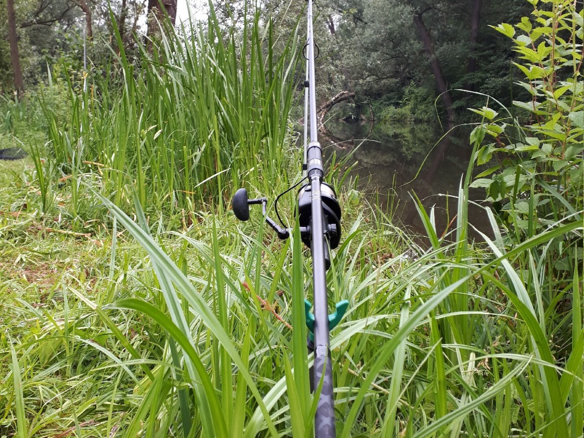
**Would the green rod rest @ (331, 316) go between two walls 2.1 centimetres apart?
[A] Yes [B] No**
B

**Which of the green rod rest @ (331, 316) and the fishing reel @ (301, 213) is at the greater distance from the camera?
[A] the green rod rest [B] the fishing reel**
B

